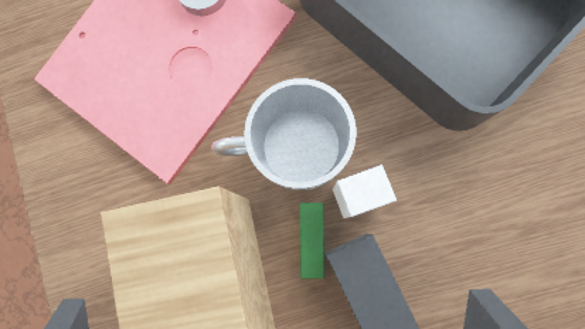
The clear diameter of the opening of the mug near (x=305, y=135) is 8 centimetres.
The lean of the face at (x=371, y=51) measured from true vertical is 0 deg.
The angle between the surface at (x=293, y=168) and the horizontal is 0 deg.
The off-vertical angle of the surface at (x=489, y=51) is 90 deg.
